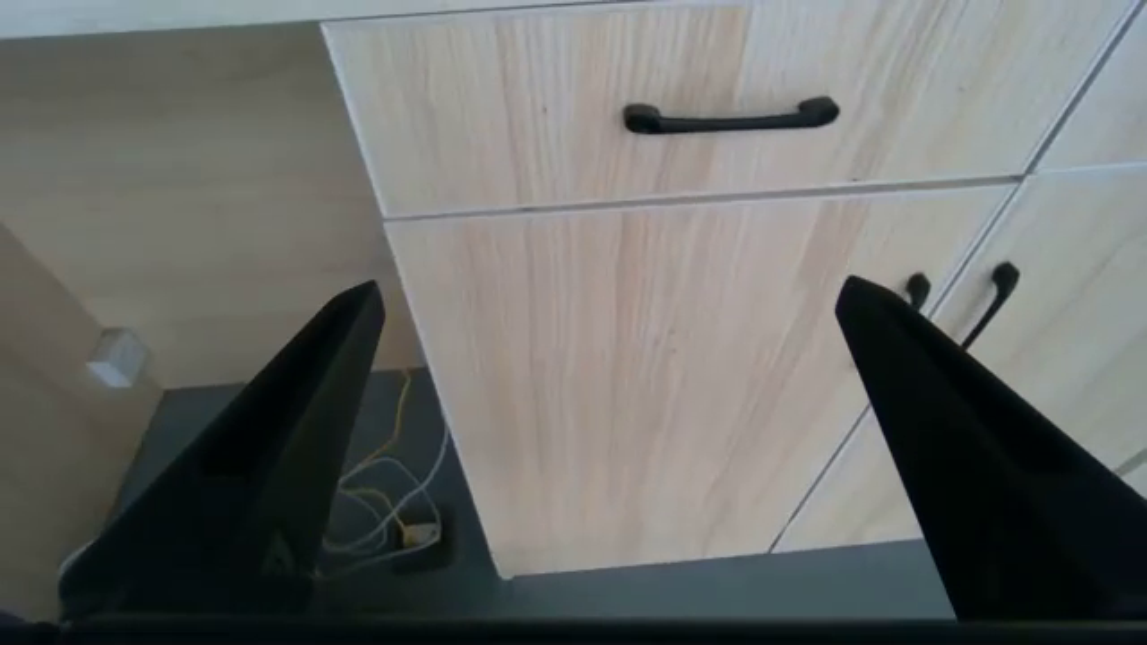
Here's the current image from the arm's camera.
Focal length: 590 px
From this photo, how wide is the small white block? -> about 11.1 centimeters
The black handle and the plain door: which is further from the camera? -> the plain door
Which is farther out, the drawer or the small white block? -> the small white block
